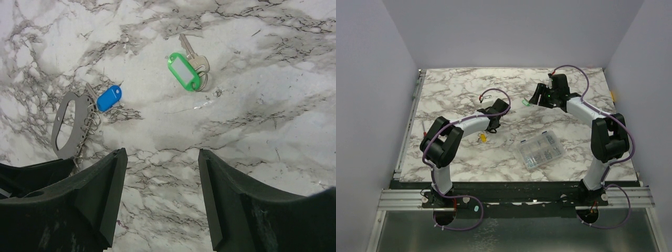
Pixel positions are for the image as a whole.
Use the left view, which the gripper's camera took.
Work out how far the blue key located at 109,98 is from the camera's viewpoint. [inches]
approx. 11.3 in
Determine the left-right offset of the green key located at 184,71 from the fingertips. [inches]
right by 0.9 in
Check: the blue key located at 109,98 lies to the left of the end effector? Return a boolean.
true
Distance from the jaw tips to the green key located at 184,71 along the approach axis? [inches]
approx. 4.4 in
